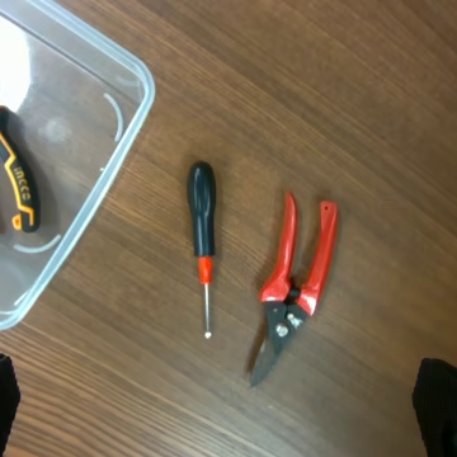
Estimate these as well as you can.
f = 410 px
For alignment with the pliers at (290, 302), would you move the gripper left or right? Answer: That's right.
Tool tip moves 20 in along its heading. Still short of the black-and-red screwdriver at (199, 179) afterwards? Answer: nope
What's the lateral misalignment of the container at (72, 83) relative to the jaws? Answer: Looks like 4.5 in left.
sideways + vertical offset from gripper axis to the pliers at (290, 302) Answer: You'd move 2.4 in right and 5.3 in down.
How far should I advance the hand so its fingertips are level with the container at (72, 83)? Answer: Approx. 10.6 in.
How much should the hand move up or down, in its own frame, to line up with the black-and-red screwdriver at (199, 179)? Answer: It's 1.2 in down in the gripper's frame.
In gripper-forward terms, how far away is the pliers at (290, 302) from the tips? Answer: 8.8 in forward.
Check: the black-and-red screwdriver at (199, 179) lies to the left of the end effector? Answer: yep
